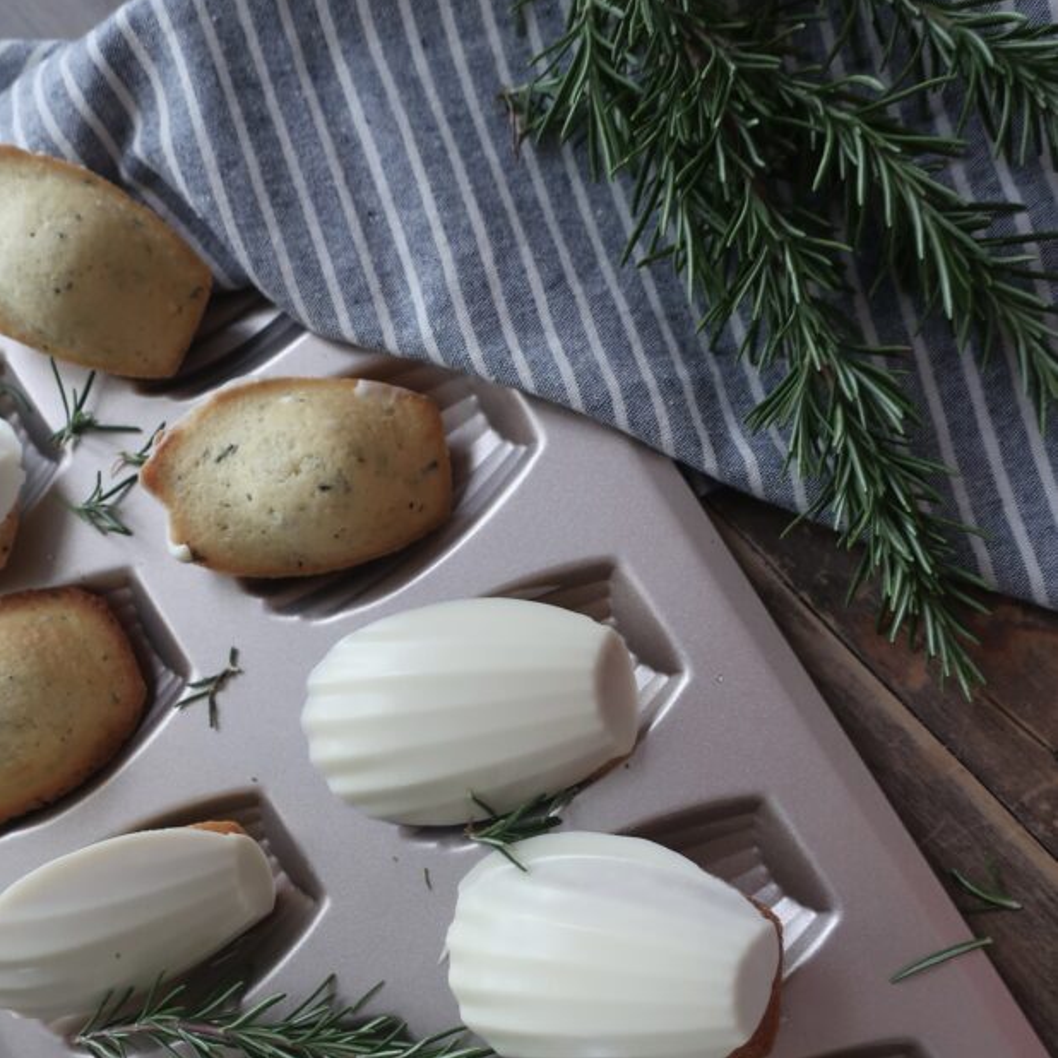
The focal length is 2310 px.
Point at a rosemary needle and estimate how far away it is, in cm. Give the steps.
Location: (940, 956)
Edge pixels: (889, 980), (992, 937)
Size in the image = sqrt((992 - 889)**2 + (980 - 937)**2) = 112 px
Real size ~ 2.4 cm
Depth = focal length * real size / size in the image = 2310 * 2.4 / 112 = 49.5 cm
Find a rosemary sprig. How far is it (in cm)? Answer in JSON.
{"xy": [334, 1057], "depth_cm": 49.6}
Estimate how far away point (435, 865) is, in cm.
50.7
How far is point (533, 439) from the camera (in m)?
0.509
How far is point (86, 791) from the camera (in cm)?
51.7
